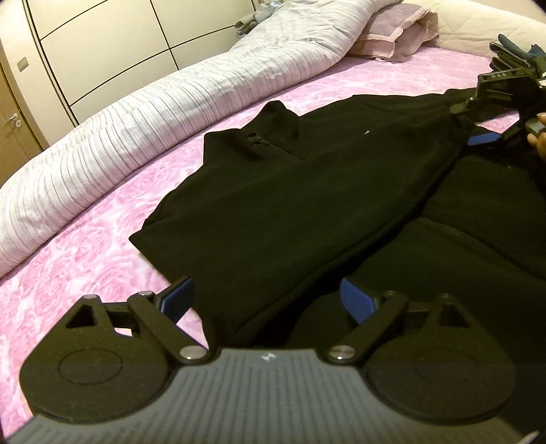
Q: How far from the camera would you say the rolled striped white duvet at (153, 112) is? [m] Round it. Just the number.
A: 0.49
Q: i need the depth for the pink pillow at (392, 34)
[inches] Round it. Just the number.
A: 24
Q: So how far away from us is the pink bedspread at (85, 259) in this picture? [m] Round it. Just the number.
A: 0.34
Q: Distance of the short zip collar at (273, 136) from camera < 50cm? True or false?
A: true
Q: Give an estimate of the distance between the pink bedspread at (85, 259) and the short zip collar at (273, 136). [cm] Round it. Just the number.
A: 39
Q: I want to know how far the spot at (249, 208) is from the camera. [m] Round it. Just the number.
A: 0.29
